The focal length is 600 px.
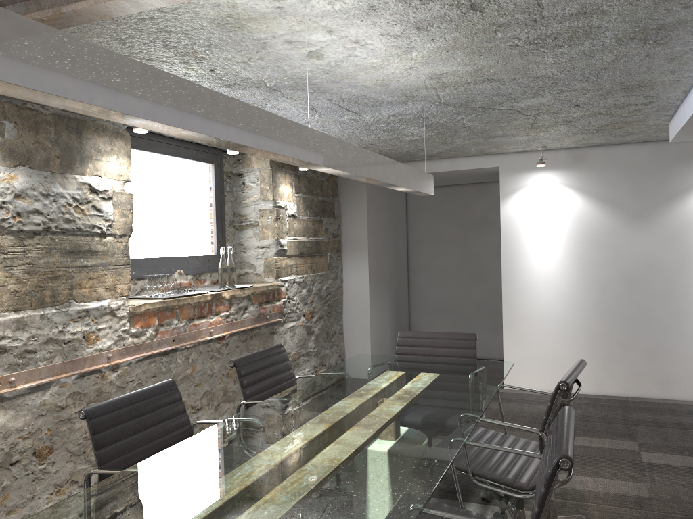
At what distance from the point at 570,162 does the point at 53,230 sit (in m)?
4.16

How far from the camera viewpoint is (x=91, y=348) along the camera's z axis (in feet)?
9.88

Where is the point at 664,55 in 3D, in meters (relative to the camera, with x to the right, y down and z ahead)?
(1.38, -0.89, 2.61)

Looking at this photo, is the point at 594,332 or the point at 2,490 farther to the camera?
the point at 594,332

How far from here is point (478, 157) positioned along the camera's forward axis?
5515mm

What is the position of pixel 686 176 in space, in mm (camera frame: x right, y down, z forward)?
(2768, -680, 4885)

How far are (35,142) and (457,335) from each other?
2390 millimetres

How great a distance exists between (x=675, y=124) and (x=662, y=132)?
0.78 metres

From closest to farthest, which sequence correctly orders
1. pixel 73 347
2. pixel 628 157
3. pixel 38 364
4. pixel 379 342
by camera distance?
1. pixel 38 364
2. pixel 73 347
3. pixel 628 157
4. pixel 379 342

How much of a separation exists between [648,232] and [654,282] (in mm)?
425

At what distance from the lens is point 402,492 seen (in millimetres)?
1578

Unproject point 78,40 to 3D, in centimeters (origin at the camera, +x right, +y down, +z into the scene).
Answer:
(-47, -38, 104)

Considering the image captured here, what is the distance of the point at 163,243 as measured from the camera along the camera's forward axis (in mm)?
4142

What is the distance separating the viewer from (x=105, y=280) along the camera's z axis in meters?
3.12

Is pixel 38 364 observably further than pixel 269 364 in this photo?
No

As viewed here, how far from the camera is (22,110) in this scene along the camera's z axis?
2.68 m

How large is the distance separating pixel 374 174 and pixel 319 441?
1.08 meters

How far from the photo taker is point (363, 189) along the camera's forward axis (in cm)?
595

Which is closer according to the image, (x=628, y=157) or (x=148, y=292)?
(x=148, y=292)

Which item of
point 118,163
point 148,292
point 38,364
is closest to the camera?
point 38,364

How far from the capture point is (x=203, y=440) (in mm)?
2044

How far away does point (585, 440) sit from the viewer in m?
4.03

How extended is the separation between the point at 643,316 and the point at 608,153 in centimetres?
141
